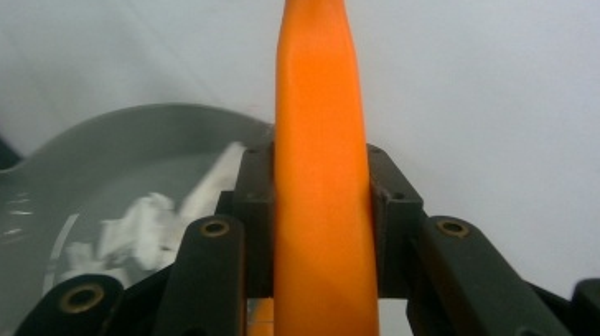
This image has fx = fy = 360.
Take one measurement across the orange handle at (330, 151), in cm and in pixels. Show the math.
Actual size ≈ 2.2 cm
Edges: (276, 151), (365, 151)
Size in pixels = 365 - 276 = 89 px
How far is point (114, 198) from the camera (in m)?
0.214
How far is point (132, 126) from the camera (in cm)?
23.6
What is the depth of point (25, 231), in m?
0.195
